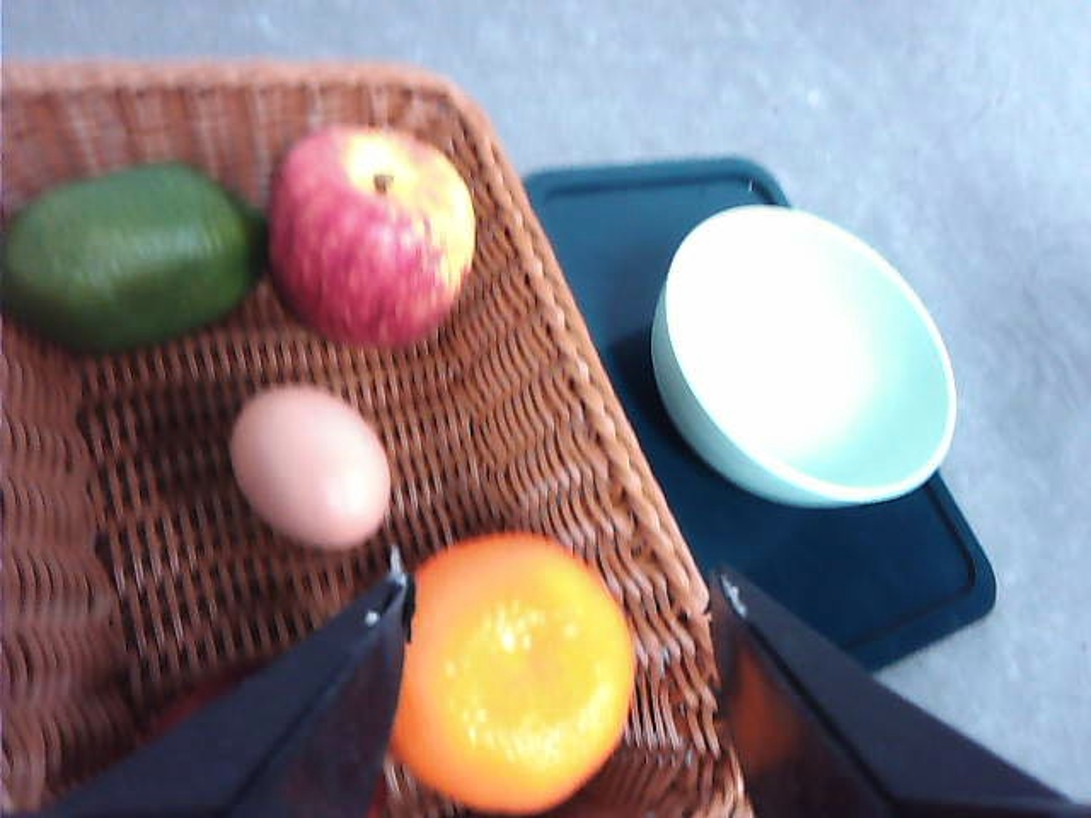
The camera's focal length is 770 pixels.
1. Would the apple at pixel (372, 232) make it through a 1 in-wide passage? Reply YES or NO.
NO.
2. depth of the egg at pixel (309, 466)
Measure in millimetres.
About 239 mm.
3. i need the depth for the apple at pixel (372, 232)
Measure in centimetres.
About 24.9 cm.
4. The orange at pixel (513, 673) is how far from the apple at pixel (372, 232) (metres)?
About 0.143 m.
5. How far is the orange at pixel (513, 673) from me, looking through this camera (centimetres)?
About 21.3 cm.
